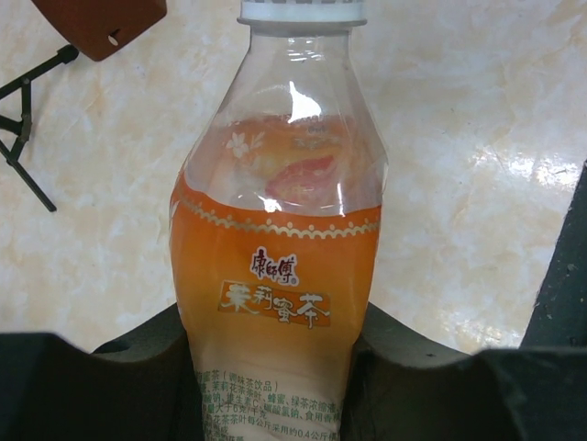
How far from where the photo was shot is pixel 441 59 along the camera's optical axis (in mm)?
319

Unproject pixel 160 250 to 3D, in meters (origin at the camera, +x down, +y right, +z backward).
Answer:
(0.028, -0.126, -0.369)

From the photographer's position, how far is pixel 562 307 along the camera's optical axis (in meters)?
0.271

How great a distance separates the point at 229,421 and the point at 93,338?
13.86 inches

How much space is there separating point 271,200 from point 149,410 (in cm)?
4.3

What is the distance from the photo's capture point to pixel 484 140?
0.300 m

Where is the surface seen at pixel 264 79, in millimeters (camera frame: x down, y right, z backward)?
(-32, -7, -90)

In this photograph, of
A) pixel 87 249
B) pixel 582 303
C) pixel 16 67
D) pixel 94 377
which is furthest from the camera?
pixel 16 67

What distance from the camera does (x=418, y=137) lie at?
0.314 metres

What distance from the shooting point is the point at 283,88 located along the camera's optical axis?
9.0cm

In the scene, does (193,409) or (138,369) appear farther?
(193,409)

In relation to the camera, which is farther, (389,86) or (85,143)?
(85,143)

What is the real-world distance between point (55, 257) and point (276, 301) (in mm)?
413

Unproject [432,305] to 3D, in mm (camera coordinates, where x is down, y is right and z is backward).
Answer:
(62, 100, -293)

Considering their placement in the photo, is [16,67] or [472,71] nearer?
[472,71]

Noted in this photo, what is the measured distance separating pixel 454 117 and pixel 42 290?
431 mm

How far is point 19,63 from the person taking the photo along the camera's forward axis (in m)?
0.475

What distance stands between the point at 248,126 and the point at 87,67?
0.444 metres

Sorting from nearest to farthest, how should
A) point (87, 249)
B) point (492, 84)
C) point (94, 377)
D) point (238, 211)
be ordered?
point (94, 377)
point (238, 211)
point (492, 84)
point (87, 249)

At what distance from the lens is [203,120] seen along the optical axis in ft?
1.239

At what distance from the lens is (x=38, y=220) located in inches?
16.70

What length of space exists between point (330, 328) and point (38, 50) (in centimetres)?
55.6

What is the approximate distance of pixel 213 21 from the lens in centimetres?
39.3
